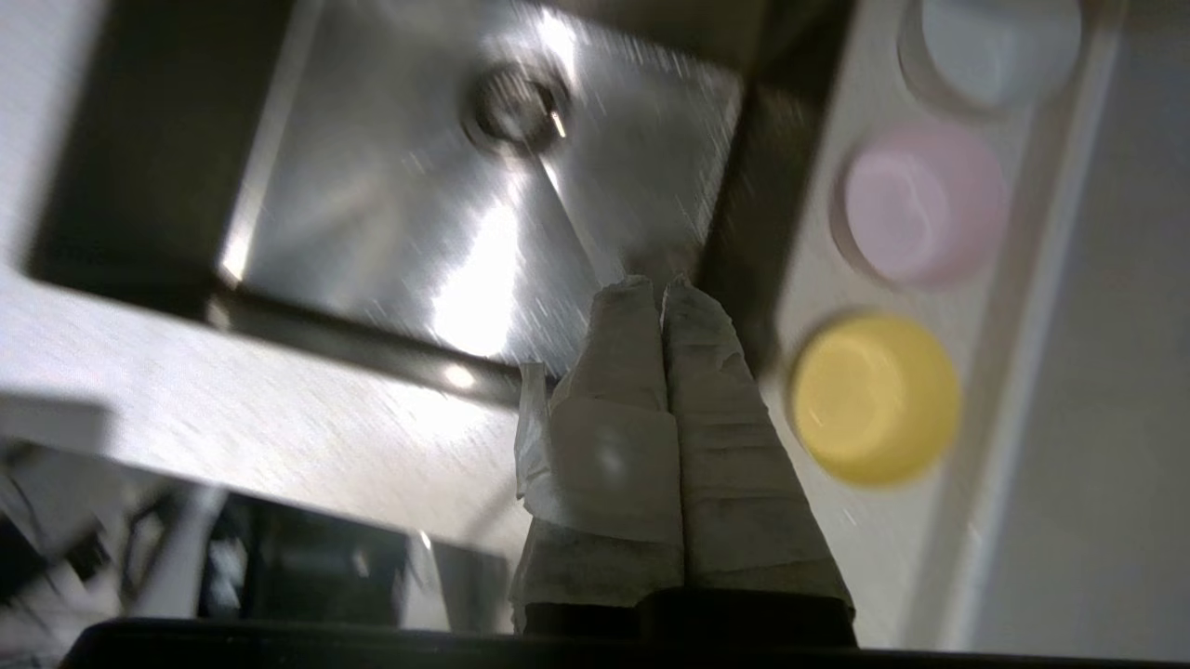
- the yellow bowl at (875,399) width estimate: 12 centimetres
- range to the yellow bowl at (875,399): 45 centimetres
